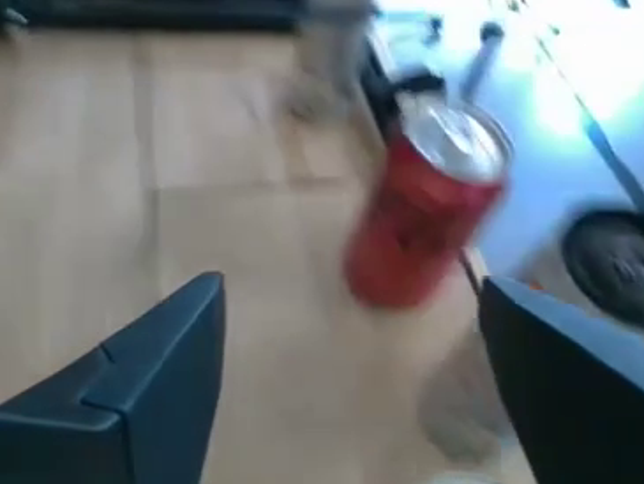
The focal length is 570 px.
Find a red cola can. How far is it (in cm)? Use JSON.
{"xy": [441, 181], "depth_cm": 26.3}
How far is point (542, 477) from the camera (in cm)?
8.4
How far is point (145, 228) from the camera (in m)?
0.410
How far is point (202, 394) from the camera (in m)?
0.085
